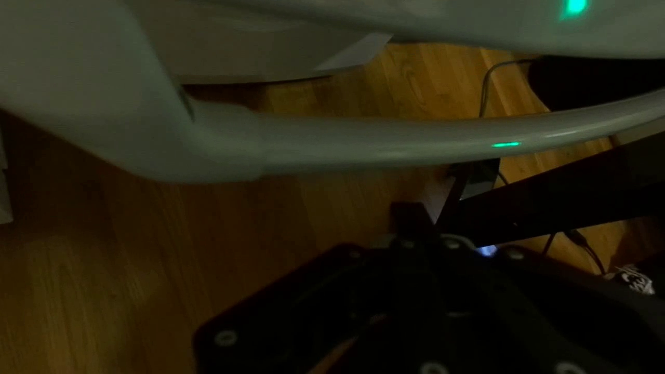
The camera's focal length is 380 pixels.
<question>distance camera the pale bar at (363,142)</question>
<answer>13.8 cm.</answer>
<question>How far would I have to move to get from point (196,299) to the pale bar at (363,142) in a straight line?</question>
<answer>62.7 cm.</answer>
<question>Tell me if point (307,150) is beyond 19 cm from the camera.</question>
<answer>Nope.</answer>
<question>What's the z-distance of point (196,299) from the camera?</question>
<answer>67.0 cm.</answer>
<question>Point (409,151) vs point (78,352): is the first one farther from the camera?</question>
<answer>Nope.</answer>
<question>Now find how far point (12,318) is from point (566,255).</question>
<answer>139.3 cm.</answer>
